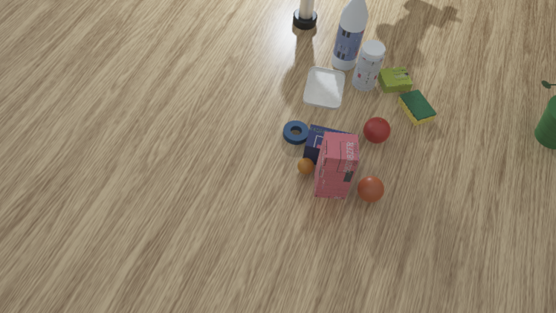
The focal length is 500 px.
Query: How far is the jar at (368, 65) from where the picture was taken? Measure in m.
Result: approx. 1.40 m
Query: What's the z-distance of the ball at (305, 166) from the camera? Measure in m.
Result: approx. 1.27 m
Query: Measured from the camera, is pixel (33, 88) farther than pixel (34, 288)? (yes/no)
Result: yes
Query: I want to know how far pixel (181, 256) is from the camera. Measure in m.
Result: approx. 1.15 m
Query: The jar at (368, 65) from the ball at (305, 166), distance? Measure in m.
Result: approx. 0.35 m
